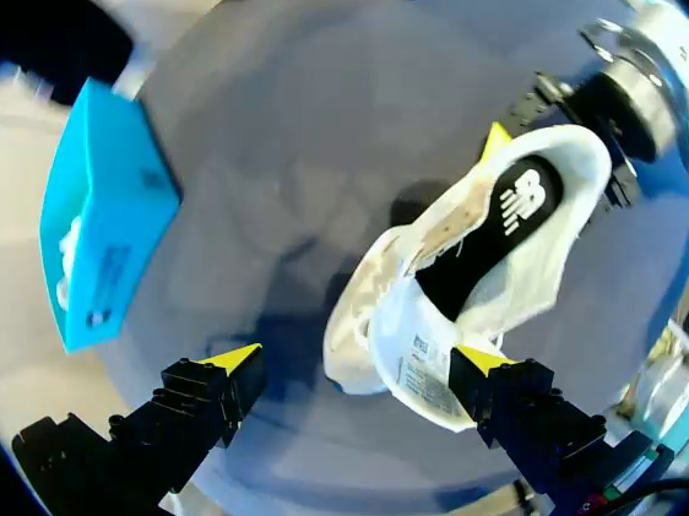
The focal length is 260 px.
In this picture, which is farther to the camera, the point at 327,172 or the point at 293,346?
the point at 293,346

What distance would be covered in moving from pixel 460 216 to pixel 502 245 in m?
0.080

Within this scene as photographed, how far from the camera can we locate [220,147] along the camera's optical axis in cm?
27.3

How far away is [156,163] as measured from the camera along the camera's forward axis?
27.9 centimetres

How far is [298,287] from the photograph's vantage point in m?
0.265

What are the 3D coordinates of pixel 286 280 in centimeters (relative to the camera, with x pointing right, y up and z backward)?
(-6.1, -2.3, -26.7)

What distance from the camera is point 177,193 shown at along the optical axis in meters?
0.292

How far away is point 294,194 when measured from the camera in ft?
0.842

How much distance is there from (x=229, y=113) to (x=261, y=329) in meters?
0.267

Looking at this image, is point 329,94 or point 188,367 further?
point 329,94

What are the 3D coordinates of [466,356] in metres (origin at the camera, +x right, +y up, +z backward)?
(0.048, -0.040, -0.090)

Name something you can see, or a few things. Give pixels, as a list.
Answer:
- tongue [416,362]

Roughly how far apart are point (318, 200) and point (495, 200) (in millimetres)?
166

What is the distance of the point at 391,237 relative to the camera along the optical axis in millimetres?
218

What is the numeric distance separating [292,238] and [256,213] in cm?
5.1

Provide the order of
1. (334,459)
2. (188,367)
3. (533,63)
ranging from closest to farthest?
(188,367) → (533,63) → (334,459)

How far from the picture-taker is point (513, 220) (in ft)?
0.594

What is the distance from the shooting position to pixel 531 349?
0.217 meters
